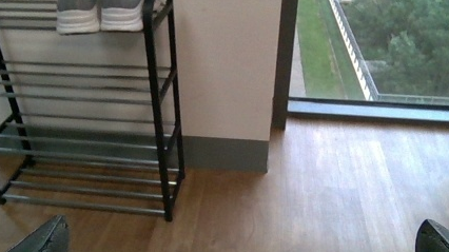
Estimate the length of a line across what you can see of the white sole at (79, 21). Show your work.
Physical size ~ 7.6 cm
Edge pixels: (57, 24), (97, 19)
Apparent size = sqrt((97 - 57)**2 + (24 - 19)**2) = 40 px
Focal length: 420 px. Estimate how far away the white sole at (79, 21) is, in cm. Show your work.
Distance = focal length * physical size / apparent size = 420 * 7.6 / 40 = 79.8 cm
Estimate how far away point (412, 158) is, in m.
1.30
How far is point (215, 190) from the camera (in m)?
1.19
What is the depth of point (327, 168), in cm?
127.0
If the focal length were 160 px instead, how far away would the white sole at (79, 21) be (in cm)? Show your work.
Distance = focal length * physical size / apparent size = 160 * 7.6 / 40 = 30.4 cm
